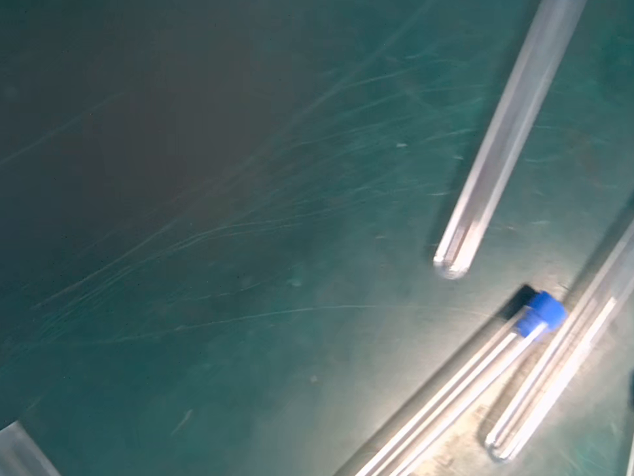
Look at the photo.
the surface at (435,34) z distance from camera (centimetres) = 18.2
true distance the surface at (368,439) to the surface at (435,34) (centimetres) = 17.2
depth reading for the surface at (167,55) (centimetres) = 18.8
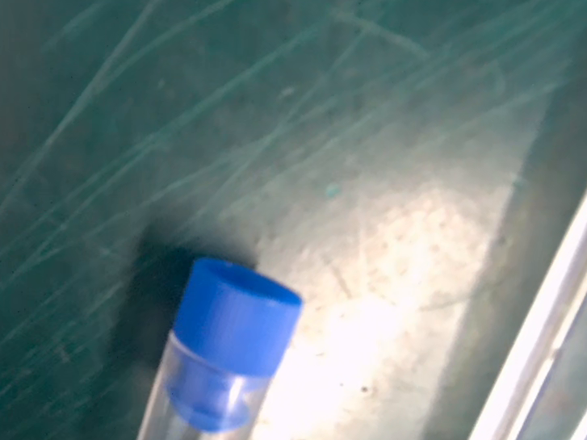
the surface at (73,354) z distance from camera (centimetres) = 7.5
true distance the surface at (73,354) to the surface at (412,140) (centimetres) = 5.6
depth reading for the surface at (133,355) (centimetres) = 7.9
